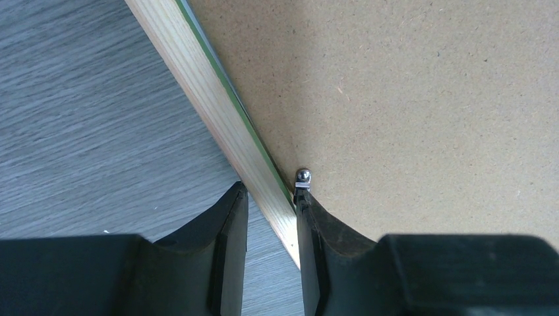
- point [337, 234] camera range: 8.4 centimeters
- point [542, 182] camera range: 16.6 centimeters
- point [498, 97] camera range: 13.3 centimeters
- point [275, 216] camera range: 15.3 centimeters
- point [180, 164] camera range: 14.9 centimeters
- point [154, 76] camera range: 12.4 centimeters
